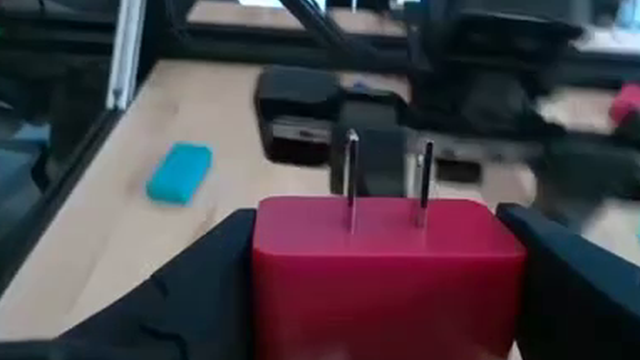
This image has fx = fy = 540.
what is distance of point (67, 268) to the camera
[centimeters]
approximately 40 cm
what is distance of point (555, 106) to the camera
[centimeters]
approximately 60 cm
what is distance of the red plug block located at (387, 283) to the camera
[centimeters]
approximately 9 cm
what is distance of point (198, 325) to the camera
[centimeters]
approximately 7 cm
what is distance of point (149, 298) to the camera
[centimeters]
approximately 7 cm
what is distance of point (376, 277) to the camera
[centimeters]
approximately 8 cm
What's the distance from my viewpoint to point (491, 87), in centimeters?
approximately 21 cm
